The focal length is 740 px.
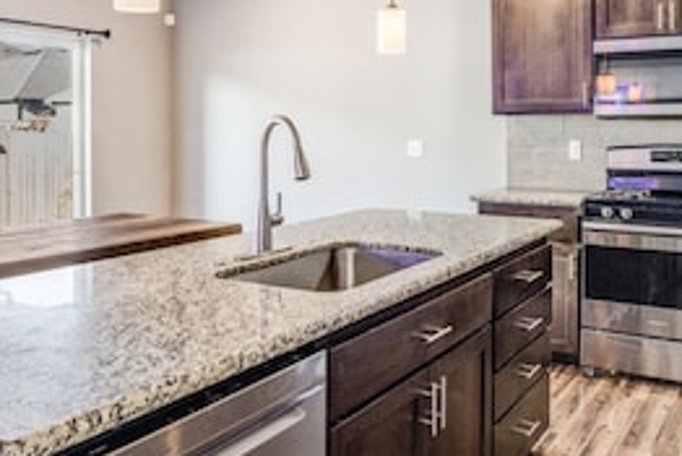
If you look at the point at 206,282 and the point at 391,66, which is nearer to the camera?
the point at 206,282

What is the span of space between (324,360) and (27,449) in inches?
27.0

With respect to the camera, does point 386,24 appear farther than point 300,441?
Yes

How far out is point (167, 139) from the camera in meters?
6.07

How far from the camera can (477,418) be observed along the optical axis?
2.32 meters

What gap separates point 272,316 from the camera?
1547 millimetres

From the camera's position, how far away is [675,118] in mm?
4001

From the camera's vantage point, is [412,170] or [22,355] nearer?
[22,355]

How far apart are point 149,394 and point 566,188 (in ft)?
12.1

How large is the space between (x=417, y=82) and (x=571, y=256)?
5.38ft

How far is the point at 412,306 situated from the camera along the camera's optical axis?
6.14ft

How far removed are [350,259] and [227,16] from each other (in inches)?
146

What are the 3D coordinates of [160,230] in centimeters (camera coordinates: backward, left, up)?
(-342, 83, 0)

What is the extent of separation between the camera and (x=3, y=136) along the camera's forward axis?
4961 mm

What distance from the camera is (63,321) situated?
153cm

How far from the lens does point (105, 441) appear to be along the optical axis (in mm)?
1100

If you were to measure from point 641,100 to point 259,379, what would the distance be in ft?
10.4

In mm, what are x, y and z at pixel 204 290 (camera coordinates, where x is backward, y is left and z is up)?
(-1810, 328, -142)

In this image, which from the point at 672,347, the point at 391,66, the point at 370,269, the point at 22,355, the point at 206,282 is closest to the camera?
the point at 22,355

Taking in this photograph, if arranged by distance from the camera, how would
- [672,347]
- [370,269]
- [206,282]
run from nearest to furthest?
[206,282]
[370,269]
[672,347]

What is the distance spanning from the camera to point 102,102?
18.0ft

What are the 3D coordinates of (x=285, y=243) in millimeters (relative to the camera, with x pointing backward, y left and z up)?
(-2427, 181, -41)

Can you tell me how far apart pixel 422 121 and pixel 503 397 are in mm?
2700
